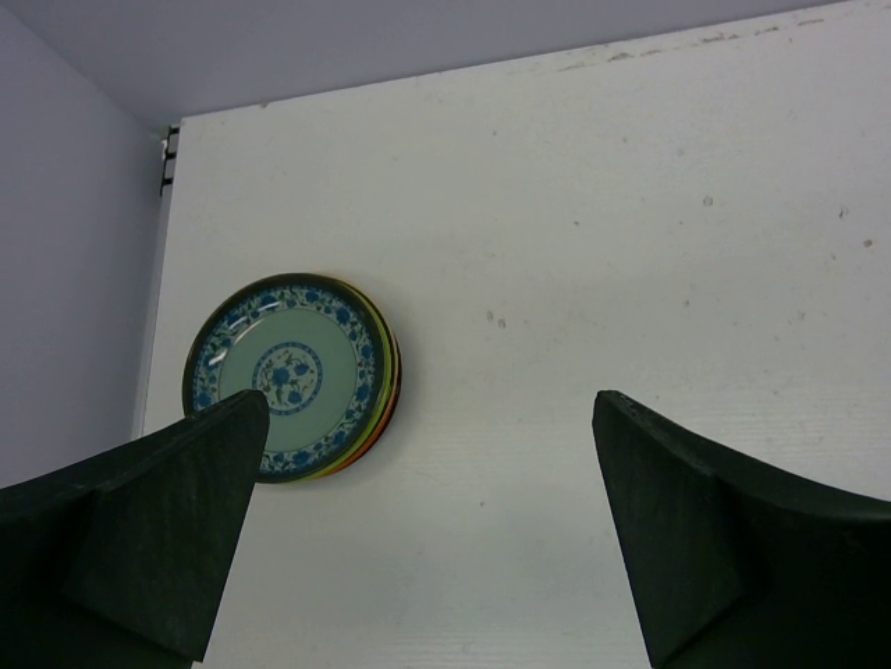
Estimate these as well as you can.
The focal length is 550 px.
[request] What forward advance puts the fingertips level with the stacked plates at (290,377)?
[reply] 0.146 m
[request] By how much, and which way, is the stacked plates at (290,377) off to the side of the gripper?
[reply] left by 0.108 m
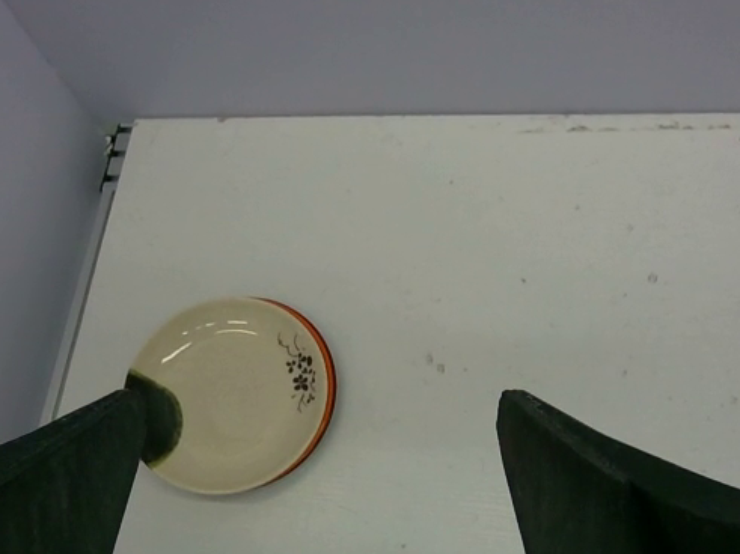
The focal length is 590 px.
[request] What forward advance puts the fingertips level with the orange-rimmed plate at (329,375)?
[reply] 0.171 m
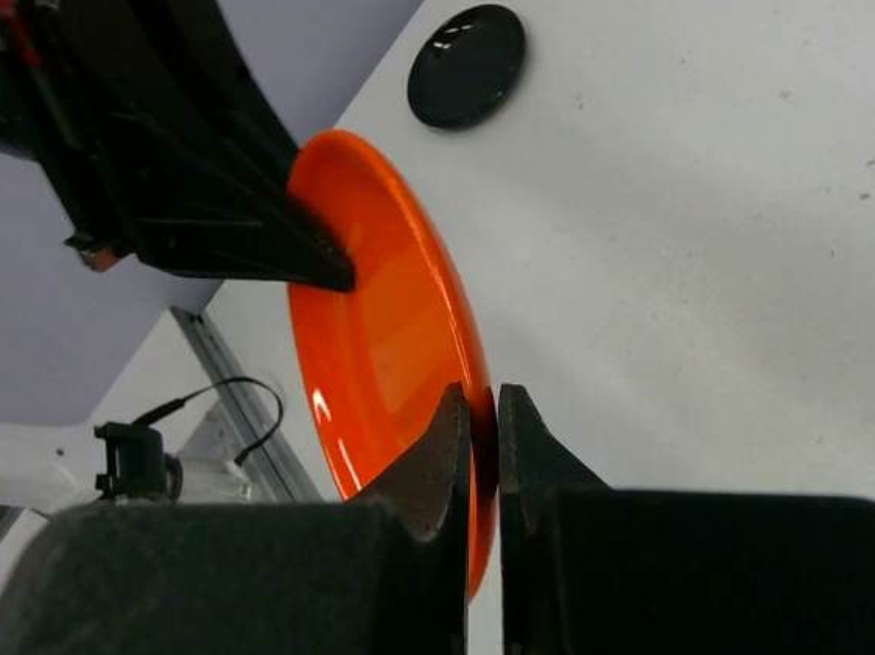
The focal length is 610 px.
[request] What forward advance puts the fingertips level with the orange plate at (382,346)?
[reply] 0.054 m
